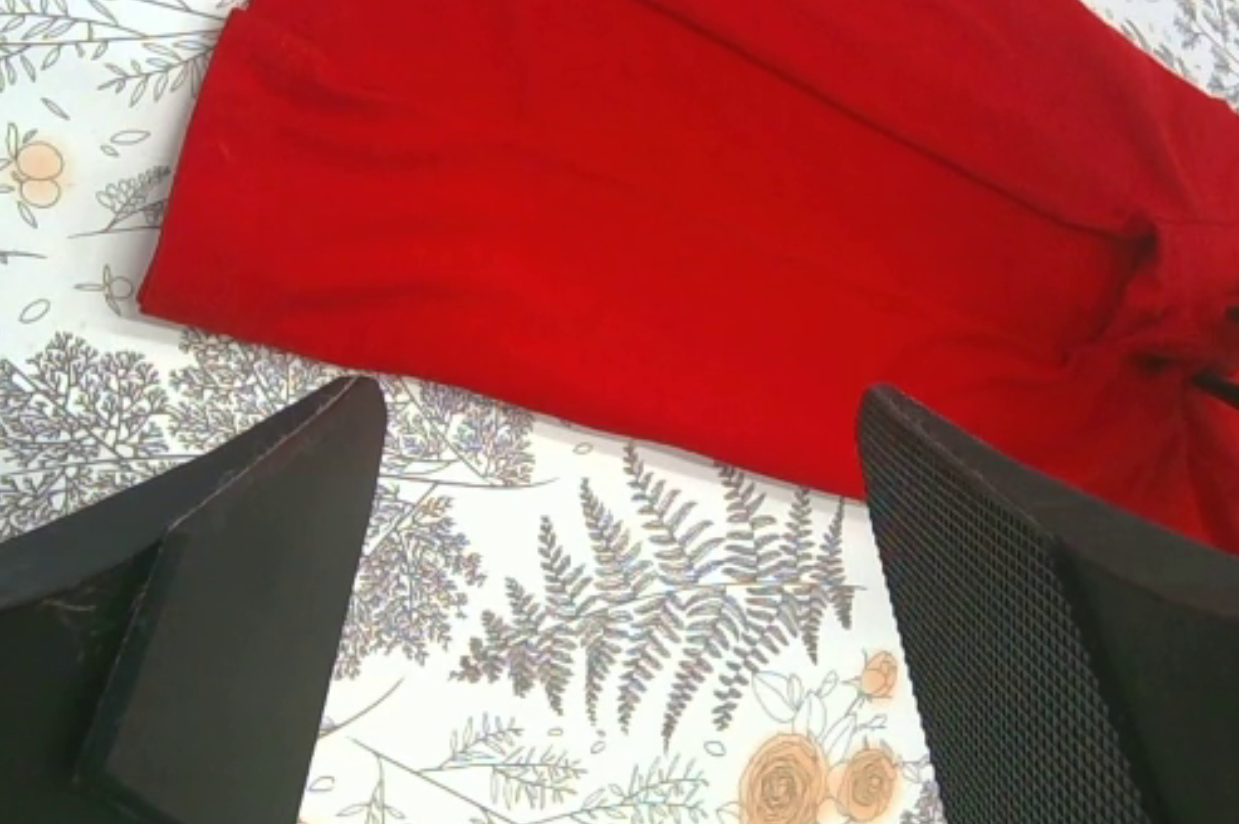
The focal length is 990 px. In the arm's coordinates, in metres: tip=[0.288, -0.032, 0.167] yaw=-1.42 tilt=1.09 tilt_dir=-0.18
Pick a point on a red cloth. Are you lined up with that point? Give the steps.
Red cloth: pixel (627, 111)
Going straight down, the gripper lands at: (337, 397)
Error right in the picture ≈ 0.091 m
Error up in the picture ≈ 0.094 m
Picture right, in the arm's axes = (cos(yaw), sin(yaw)) = (cos(-1.42), sin(-1.42)) = (0.150, -0.989)
Picture up, in the arm's axes = (-sin(yaw), cos(yaw)) = (0.989, 0.150)
Move = error right * picture right + error up * picture up = 0.091 * (0.150, -0.989) + 0.094 * (0.989, 0.150) = (0.107, -0.076) m
Goal = tip + move = (0.288, -0.032) + (0.107, -0.076) = (0.395, -0.108) m
Distance to move = sqrt(0.107^2 + (-0.076)^2) = 0.131 m
Lined up (within 0.02 m)? 0.131 >= 0.02, so no
